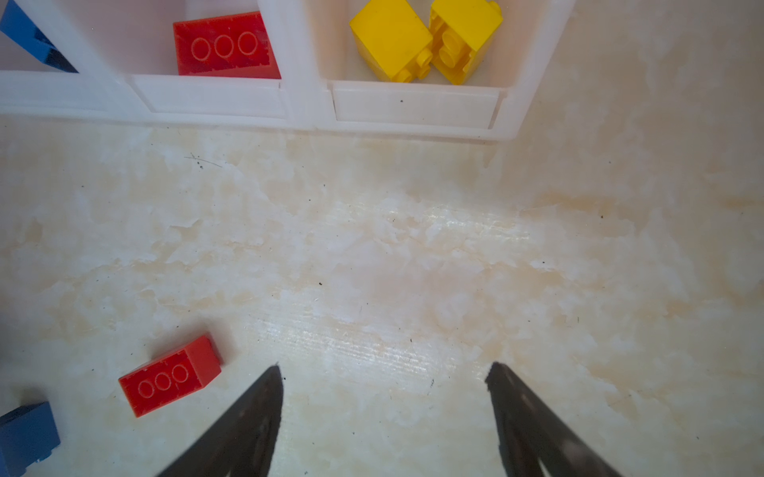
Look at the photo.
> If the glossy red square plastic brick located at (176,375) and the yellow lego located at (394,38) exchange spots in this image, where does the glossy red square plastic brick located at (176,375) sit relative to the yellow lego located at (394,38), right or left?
right
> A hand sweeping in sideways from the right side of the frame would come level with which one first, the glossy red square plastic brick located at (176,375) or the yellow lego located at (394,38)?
the yellow lego
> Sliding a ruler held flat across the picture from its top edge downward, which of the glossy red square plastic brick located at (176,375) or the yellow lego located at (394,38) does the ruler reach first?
the yellow lego
